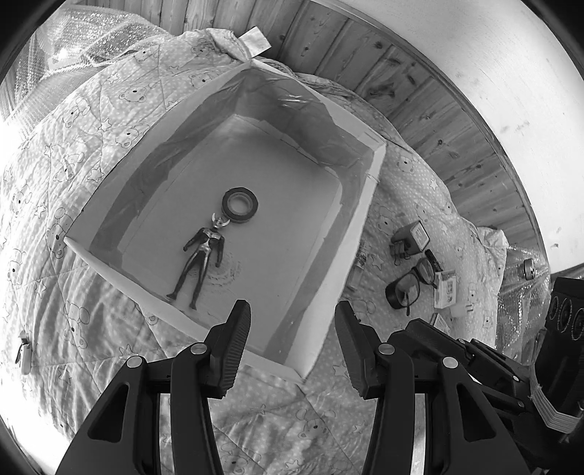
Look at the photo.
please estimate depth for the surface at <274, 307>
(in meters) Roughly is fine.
0.27

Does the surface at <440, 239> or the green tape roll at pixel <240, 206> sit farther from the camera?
surface at <440, 239>

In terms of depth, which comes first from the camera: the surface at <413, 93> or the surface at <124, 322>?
surface at <124, 322>

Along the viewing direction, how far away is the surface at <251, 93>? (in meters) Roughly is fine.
0.27

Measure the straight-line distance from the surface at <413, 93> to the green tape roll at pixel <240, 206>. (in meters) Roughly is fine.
0.39

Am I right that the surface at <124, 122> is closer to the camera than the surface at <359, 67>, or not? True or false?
true

